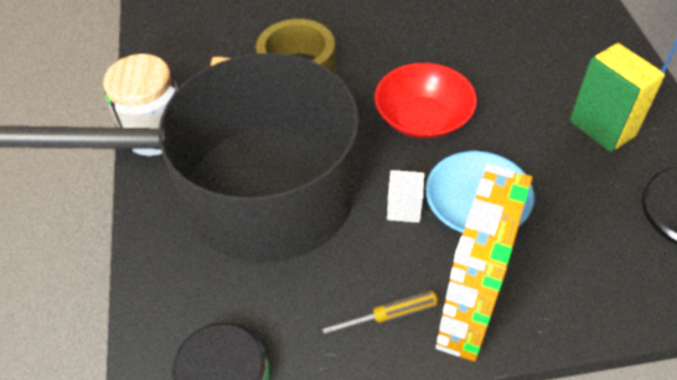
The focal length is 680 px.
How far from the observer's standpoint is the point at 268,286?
0.69 m

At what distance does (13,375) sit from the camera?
1.38m

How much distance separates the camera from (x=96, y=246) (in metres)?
1.57

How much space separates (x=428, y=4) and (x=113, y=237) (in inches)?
21.16

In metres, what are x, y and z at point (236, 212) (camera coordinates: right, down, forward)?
(-0.096, 0.021, 0.634)

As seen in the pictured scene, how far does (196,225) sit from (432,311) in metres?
0.26

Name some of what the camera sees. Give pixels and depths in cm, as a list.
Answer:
- screwdriver (394,310): 65.4 cm
- block (404,196): 70.3 cm
- bowl (425,100): 84.0 cm
- pot (242,152): 79.7 cm

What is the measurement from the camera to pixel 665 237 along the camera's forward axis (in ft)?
2.33

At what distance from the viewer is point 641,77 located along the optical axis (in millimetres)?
678

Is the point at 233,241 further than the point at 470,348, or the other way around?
the point at 233,241

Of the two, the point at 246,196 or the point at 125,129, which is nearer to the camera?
the point at 125,129

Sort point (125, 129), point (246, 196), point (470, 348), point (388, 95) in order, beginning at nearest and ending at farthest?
point (470, 348), point (125, 129), point (246, 196), point (388, 95)

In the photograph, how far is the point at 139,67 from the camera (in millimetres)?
756

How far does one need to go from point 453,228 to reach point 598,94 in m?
0.20

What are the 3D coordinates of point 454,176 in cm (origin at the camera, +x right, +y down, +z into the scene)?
(13.0, -1.5, 76.2)

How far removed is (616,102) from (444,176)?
191 millimetres

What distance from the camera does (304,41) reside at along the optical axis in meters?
0.89

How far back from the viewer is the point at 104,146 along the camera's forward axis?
0.66m
